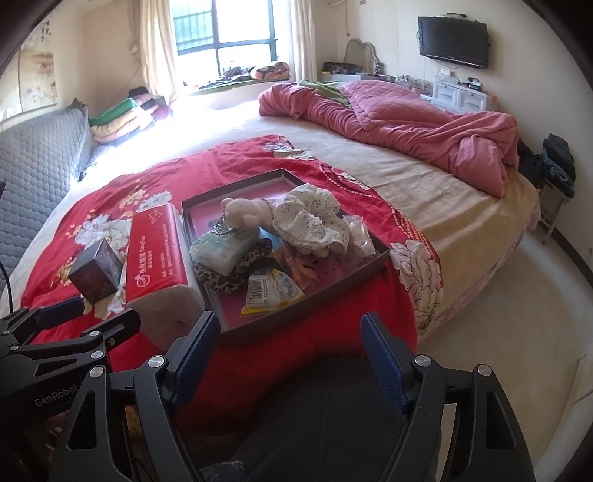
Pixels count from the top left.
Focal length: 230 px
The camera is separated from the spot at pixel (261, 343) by 23.1 cm.
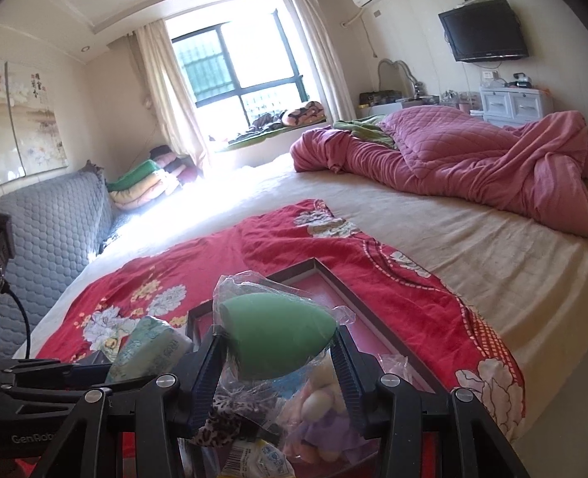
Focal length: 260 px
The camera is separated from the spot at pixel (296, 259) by 46.9 cm.
